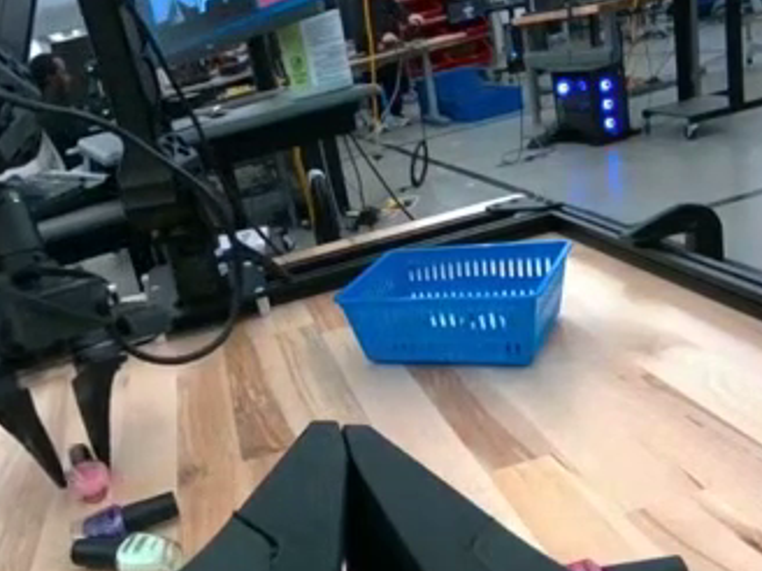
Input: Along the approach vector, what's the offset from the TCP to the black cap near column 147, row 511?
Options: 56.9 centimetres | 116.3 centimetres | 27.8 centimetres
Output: 27.8 centimetres
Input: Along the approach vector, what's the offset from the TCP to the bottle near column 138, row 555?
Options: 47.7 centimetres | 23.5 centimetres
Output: 23.5 centimetres
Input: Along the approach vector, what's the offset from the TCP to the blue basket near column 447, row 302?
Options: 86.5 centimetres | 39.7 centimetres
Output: 39.7 centimetres
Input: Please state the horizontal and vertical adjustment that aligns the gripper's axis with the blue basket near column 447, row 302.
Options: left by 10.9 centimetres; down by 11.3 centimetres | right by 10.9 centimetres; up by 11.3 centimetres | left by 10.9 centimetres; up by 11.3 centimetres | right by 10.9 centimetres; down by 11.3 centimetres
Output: right by 10.9 centimetres; down by 11.3 centimetres
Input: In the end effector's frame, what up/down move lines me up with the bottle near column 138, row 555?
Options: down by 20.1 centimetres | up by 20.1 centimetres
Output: down by 20.1 centimetres
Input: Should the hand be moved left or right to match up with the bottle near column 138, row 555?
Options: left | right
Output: left
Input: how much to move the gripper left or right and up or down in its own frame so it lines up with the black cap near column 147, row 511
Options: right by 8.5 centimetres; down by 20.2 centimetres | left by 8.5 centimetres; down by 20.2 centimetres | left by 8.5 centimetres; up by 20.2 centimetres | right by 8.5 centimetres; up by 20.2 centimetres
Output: left by 8.5 centimetres; down by 20.2 centimetres
